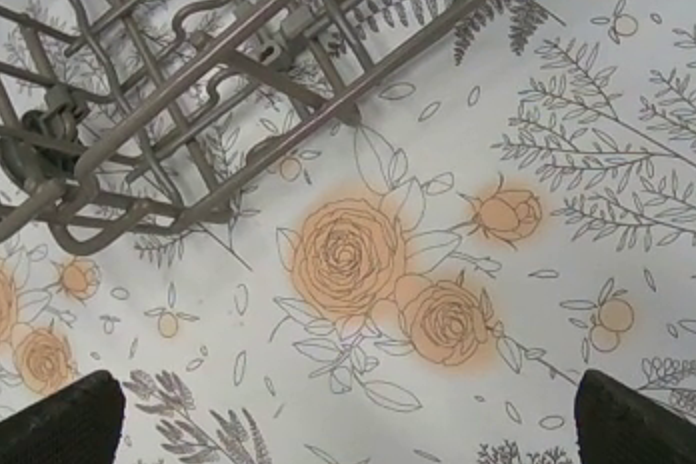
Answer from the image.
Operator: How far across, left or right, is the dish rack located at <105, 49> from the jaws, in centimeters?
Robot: Looks like 9.7 centimeters to the left.
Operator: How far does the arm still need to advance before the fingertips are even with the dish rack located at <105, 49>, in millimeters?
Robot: Roughly 189 millimeters.
